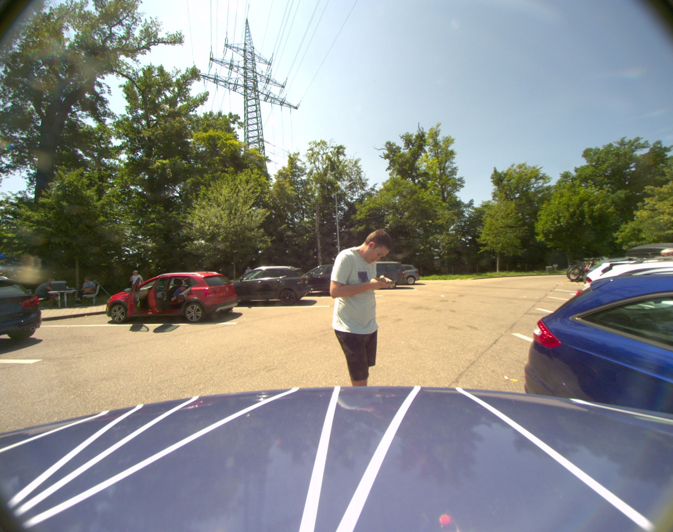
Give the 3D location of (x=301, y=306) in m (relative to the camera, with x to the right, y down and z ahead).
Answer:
(-1.54, 1.60, 9.98)

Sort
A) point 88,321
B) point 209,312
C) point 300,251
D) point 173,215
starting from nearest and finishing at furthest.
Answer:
point 209,312
point 88,321
point 173,215
point 300,251

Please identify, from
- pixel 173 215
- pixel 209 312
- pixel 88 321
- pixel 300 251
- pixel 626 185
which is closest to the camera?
pixel 209 312

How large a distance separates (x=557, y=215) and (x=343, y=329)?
33.3 m

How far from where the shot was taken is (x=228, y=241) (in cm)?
1586

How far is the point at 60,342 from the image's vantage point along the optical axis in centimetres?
591

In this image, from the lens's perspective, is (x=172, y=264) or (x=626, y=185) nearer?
(x=172, y=264)

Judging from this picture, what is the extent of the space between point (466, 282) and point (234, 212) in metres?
19.4

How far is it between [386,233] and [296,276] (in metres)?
19.4

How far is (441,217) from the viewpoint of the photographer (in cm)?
2484

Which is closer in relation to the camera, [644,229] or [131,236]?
[644,229]

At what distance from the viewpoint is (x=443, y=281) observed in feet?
66.4

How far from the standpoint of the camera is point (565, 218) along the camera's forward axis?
79.1ft

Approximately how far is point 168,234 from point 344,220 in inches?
716

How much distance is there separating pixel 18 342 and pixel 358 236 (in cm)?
2340

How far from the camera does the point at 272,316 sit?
26.7ft

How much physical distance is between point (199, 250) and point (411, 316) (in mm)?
16146

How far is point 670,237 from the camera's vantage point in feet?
45.4

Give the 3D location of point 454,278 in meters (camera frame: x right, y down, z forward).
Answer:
(10.65, 0.90, 21.51)

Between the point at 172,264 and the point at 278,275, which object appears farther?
the point at 172,264

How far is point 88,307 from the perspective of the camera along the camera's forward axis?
10659 millimetres

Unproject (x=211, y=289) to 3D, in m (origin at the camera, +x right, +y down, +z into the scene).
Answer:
(-3.83, 0.63, 7.16)

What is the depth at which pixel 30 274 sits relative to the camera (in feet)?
51.2
